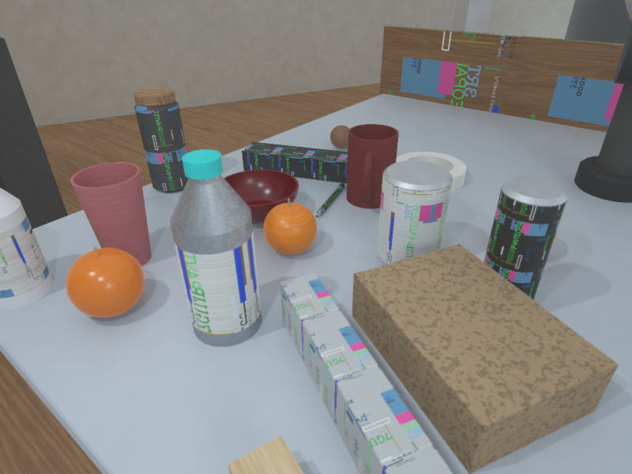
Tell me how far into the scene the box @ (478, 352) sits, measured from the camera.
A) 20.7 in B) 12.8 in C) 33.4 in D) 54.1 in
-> B) 12.8 in
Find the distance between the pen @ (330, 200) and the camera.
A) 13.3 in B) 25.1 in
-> B) 25.1 in
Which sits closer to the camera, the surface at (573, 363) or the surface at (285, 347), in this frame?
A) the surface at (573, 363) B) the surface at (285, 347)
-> A) the surface at (573, 363)
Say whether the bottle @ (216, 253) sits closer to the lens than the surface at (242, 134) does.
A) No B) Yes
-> B) Yes
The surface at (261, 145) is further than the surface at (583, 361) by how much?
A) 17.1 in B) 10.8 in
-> A) 17.1 in
